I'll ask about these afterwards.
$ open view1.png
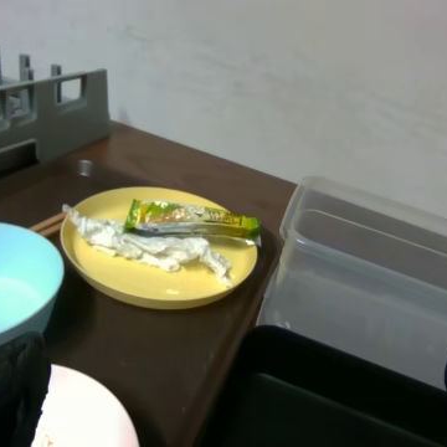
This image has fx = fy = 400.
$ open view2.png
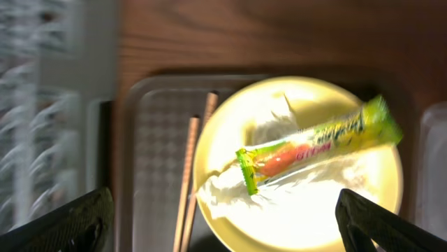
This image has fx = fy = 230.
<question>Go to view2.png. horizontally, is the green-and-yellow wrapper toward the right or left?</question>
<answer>right</answer>
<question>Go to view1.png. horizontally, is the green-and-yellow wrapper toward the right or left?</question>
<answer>left</answer>
